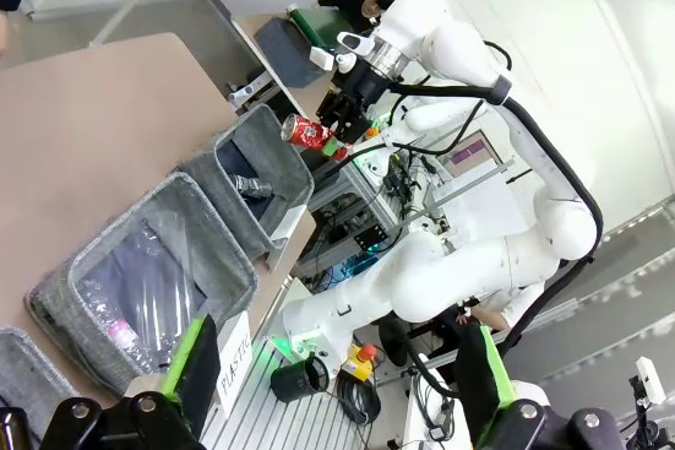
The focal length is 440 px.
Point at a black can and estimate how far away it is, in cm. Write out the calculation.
Position in the image: (304, 378)
Endpoints: (273, 391), (326, 369)
Size in pixels = √((326 - 273)² + (391 - 369)²) = 57 px
True size ≈ 12.4 cm
Depth = focal length · true size / size in pixels = 440 · 12.4 / 57 = 95.7 cm
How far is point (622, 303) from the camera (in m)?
2.59
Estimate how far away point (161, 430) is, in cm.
8.6
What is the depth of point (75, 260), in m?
0.42
